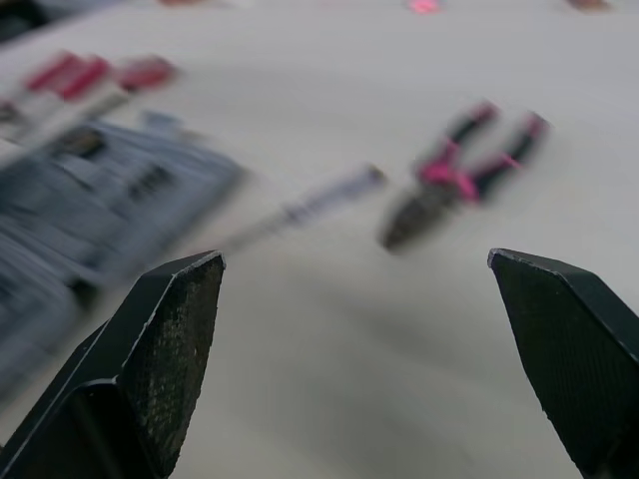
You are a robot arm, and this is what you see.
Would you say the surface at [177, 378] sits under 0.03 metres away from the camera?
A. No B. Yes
A. No
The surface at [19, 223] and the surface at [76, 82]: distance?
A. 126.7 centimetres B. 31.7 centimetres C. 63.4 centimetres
B. 31.7 centimetres
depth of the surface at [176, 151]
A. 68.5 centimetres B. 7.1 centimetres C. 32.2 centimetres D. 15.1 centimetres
C. 32.2 centimetres
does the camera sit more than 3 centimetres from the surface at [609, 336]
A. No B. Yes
B. Yes
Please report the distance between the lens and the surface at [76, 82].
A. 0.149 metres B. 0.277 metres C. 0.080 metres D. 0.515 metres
D. 0.515 metres
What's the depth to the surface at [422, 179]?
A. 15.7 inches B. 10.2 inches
B. 10.2 inches
